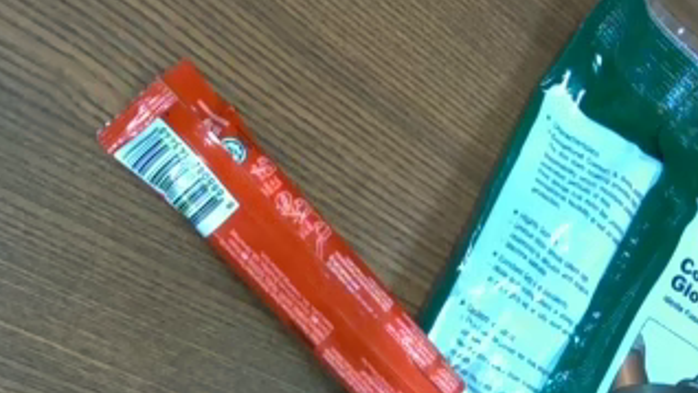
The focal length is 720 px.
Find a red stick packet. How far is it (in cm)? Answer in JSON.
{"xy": [176, 137], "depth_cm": 19.3}
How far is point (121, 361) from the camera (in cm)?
19.7
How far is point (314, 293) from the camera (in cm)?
20.2
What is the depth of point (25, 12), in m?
0.179
